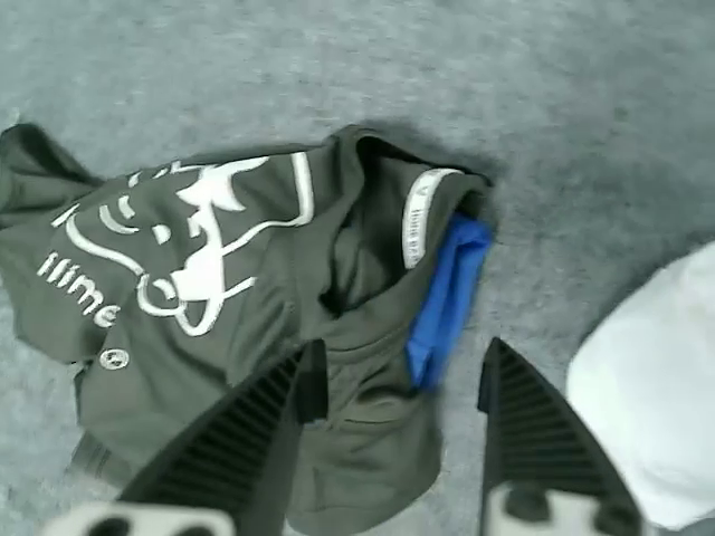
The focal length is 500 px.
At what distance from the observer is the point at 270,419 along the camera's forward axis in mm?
101

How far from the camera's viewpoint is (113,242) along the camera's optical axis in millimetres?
262

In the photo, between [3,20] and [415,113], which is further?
[3,20]

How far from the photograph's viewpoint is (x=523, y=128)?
0.27 metres

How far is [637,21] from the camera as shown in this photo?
258 millimetres

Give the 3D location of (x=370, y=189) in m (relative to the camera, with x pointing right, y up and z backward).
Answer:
(0.007, 0.040, -0.248)

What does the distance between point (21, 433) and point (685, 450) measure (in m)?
0.38

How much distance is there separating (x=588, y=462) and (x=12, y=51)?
0.39 meters

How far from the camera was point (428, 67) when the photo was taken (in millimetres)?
276

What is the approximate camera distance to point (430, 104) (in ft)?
0.90

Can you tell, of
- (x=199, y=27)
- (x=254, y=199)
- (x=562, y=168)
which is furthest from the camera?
(x=199, y=27)

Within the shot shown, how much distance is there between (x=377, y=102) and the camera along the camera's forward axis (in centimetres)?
28.0

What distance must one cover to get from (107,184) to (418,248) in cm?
18.7

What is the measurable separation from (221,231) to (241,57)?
119 mm

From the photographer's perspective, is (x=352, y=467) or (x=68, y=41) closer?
(x=352, y=467)

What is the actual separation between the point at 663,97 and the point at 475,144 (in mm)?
95

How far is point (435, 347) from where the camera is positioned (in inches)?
9.71

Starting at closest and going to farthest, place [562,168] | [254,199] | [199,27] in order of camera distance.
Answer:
[254,199] → [562,168] → [199,27]

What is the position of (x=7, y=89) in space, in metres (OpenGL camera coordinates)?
(-0.222, 0.114, -0.320)

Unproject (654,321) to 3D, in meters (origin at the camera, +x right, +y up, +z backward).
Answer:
(0.150, -0.026, -0.254)

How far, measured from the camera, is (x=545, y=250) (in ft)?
0.87

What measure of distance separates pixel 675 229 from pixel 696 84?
74mm

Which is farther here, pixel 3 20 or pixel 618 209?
pixel 3 20
